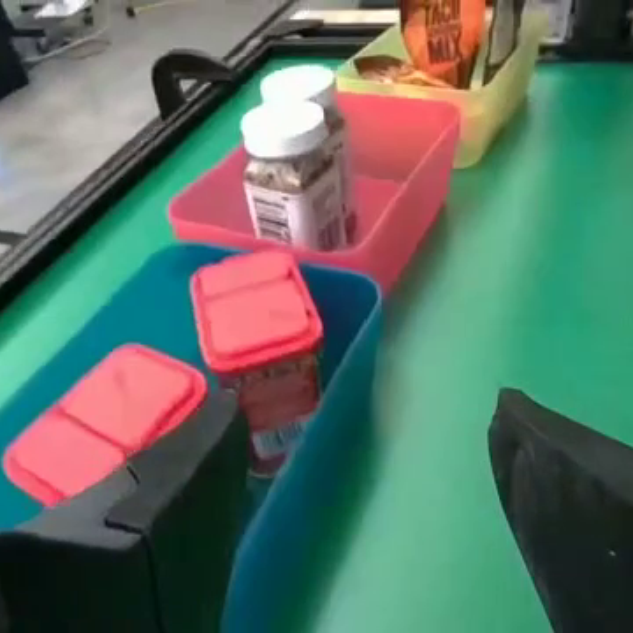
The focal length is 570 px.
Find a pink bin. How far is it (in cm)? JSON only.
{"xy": [401, 129], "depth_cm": 45.8}
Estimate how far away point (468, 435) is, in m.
0.285
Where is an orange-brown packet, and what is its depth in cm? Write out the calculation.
Location: (433, 27)
Opposite edges: (405, 43), (479, 43)
Span in the image = 479 − 405 = 74 px
Real span ≈ 7.5 cm
Distance from the camera = focal length × real span ÷ span in the image = 570 × 7.5 ÷ 74 = 57.8 cm
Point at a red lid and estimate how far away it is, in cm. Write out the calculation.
Location: (252, 301)
Opposite edges: (198, 326), (309, 292)
Span in the image = √((309 − 198)² + (326 − 292)²) = 116 px
Real span ≈ 5.0 cm
Distance from the camera = focal length × real span ÷ span in the image = 570 × 5.0 ÷ 116 = 24.6 cm
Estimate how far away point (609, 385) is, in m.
0.296
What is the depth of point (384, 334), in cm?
34.7
